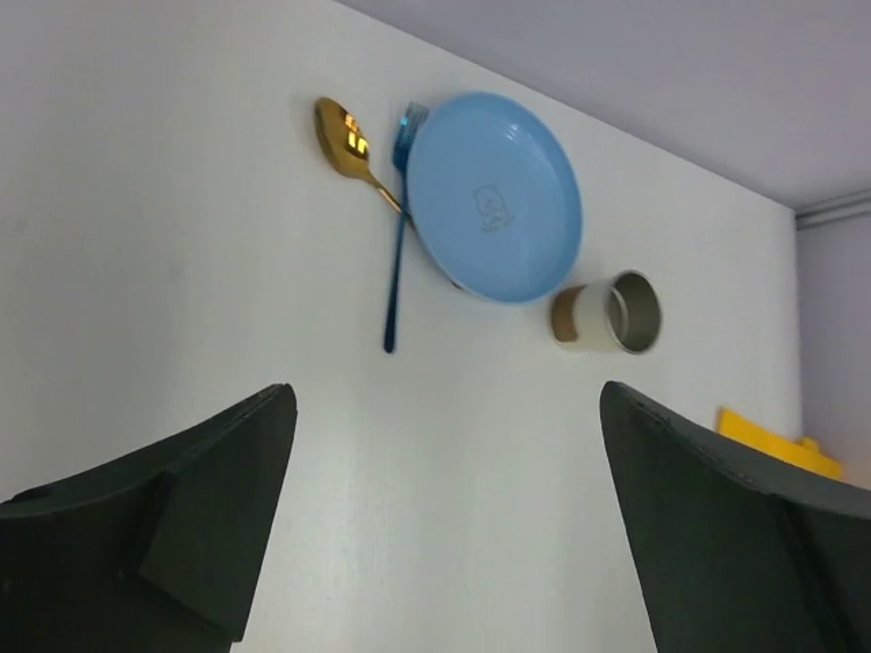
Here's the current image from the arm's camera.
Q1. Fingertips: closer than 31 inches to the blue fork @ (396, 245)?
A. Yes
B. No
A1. A.

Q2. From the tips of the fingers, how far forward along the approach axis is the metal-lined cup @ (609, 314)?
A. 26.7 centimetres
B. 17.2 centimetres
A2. A.

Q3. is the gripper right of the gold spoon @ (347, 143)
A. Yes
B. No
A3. A.

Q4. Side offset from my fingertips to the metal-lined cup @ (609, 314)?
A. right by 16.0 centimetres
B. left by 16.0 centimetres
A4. A.

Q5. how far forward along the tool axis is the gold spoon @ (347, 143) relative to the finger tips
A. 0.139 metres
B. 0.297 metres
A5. B.

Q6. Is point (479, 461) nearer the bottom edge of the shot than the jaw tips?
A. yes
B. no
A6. A.

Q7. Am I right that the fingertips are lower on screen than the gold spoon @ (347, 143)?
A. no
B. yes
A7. B.

